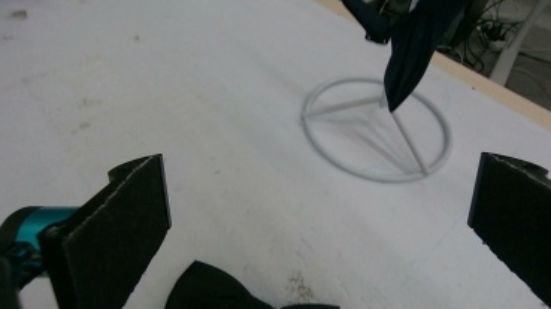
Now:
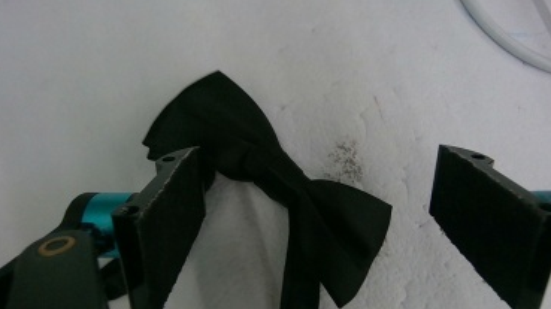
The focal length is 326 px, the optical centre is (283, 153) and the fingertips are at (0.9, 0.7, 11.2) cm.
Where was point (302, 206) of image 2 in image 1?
out of view
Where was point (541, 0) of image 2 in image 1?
[374, 144]
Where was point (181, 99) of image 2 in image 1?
[177, 289]
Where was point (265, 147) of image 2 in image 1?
[241, 299]
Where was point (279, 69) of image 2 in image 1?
[234, 244]
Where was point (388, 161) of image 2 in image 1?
[326, 277]
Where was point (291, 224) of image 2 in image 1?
out of view
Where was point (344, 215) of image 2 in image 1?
out of view
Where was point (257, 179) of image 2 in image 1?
out of view
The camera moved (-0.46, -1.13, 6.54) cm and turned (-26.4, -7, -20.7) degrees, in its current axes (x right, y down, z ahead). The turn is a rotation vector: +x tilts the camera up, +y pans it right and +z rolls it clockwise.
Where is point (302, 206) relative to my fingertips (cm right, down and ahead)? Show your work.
Same point in image 1: out of view, so can't triangulate
Depth by eye ≈ 9.9 cm
Right of the camera = (x - centre x) · depth / focal length = (302 - 283) · 9.9 / 326 = 0.6 cm
Down from the camera = (y - centre y) · depth / focal length = (206 - 153) · 9.9 / 326 = 1.6 cm
Offset = (right, down, depth) - fingertips = (0.6, 1.6, 9.9) - (0.9, 0.7, 11.2) = (-0.3, 0.9, -1.3) cm
If I closed now, would that point be between the fingertips? yes
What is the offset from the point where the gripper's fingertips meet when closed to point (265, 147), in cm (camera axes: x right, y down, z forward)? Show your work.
Same point in image 1: (241, 299)
Lens distortion: small, but the shift is too small to rely on once the turn is undone
Depth by eye ≈ 10.9 cm
Right of the camera = (x - centre x) · depth / focal length = (265 - 283) · 10.9 / 326 = -0.6 cm
Down from the camera = (y - centre y) · depth / focal length = (147 - 153) · 10.9 / 326 = -0.2 cm
Offset = (right, down, depth) - fingertips = (-0.6, -0.2, 10.9) - (0.9, 0.7, 11.2) = (-1.5, -0.9, -0.3) cm
If I closed now, would that point be between the fingertips? yes
